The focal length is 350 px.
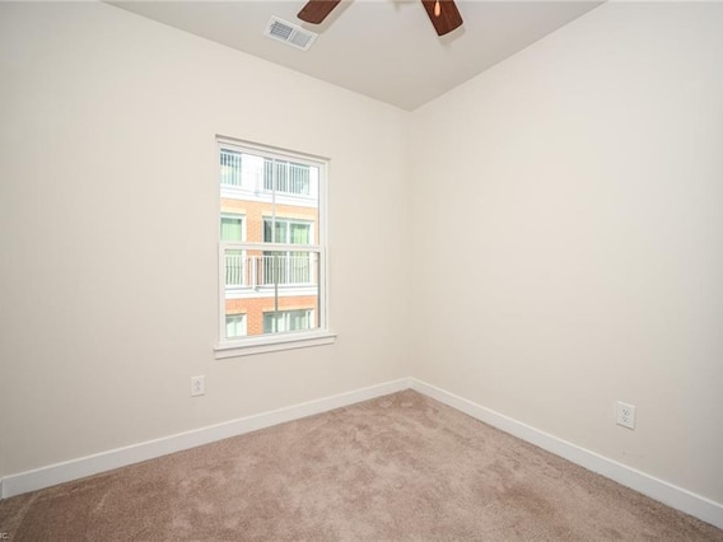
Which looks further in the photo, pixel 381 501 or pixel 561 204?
pixel 561 204

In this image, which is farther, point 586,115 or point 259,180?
point 259,180

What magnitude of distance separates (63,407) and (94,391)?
155mm

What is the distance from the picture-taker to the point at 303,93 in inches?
110

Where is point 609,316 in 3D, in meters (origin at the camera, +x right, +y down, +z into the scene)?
(1.42, 0.26, 1.96)

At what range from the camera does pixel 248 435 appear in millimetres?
2480

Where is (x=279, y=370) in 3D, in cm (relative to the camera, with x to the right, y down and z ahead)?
(-62, 76, 269)

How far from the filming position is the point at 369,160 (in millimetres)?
3156

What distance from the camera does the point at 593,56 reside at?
2016 millimetres

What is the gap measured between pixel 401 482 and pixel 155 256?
199 centimetres

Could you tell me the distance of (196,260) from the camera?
7.78 ft

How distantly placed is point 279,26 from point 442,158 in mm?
1581

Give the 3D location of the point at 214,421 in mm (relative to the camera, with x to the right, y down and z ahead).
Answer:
(-1002, 1033, 2426)

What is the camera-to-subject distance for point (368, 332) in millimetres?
3150

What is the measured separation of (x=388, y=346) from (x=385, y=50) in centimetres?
241

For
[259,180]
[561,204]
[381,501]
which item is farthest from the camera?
[259,180]

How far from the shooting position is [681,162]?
1677mm

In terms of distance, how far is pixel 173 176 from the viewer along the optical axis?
2292 millimetres

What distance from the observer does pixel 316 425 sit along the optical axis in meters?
2.62

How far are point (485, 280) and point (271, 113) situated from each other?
81.0 inches

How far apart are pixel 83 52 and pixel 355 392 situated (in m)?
2.94

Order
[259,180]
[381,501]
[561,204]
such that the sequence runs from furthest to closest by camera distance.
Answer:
[259,180], [561,204], [381,501]

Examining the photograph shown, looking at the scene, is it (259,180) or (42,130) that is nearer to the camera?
(42,130)
